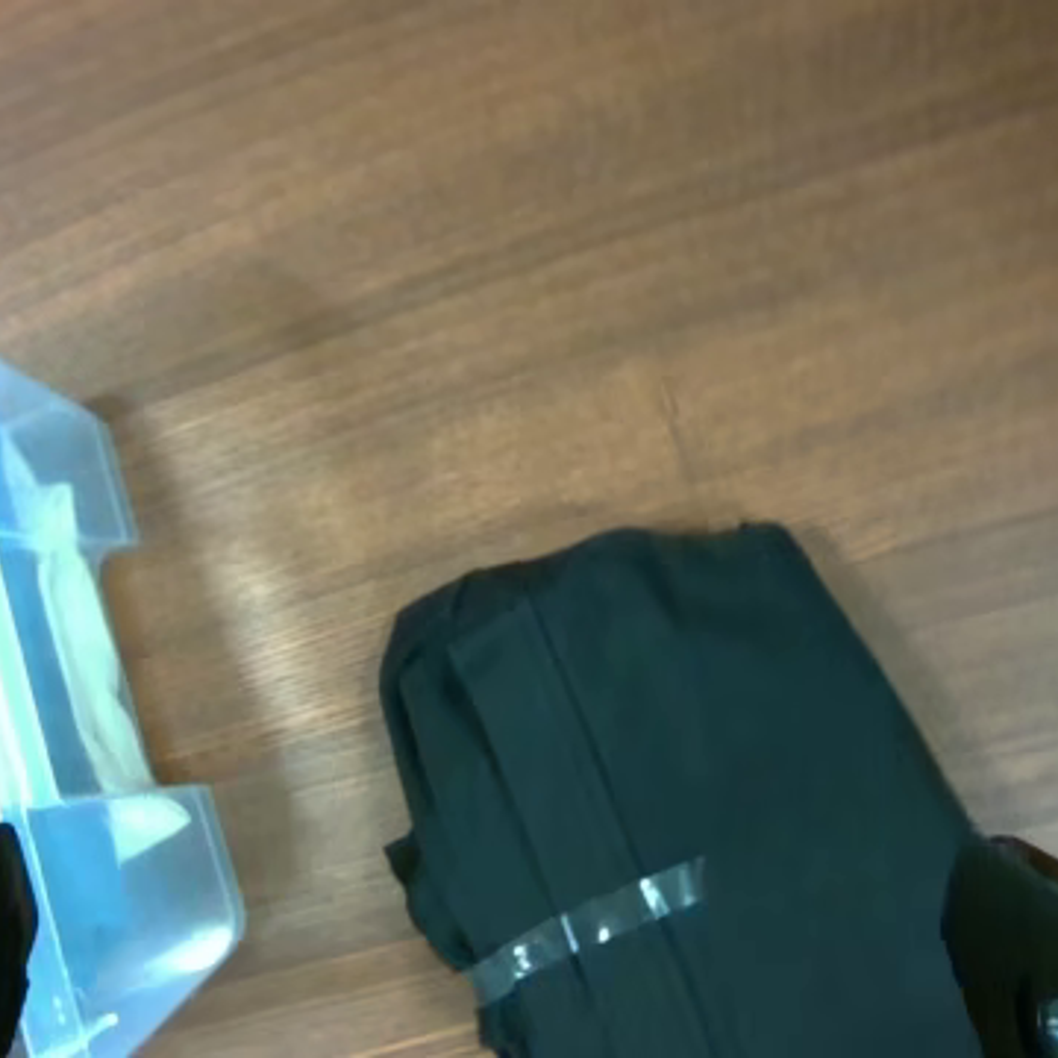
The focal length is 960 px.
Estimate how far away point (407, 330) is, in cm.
38.7
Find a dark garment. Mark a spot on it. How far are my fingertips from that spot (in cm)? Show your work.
Where the fingertips would meet: at (509, 876), depth ≈ 9.5 cm
Dark garment: at (648, 718), depth ≈ 31.0 cm
Forward = object depth - fingertip depth = 31.0 - 9.5 = 21.5 cm
Right of the fingertips ≈ 4.4 cm
Down from the fingertips ≈ 2.8 cm
Straight-line distance = √(forward² + right² + down²) = √(21.5² + 4.4² + 2.8²) = 22.1 cm
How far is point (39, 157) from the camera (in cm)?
42.7
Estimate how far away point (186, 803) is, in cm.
36.3
